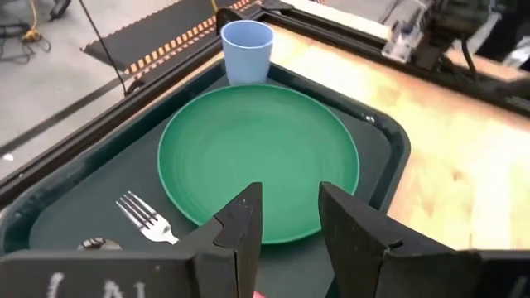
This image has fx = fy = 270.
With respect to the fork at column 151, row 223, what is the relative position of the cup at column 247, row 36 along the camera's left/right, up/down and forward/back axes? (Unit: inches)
right 4.0, up 10.5, forward 4.4
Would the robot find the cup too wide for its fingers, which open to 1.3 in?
yes
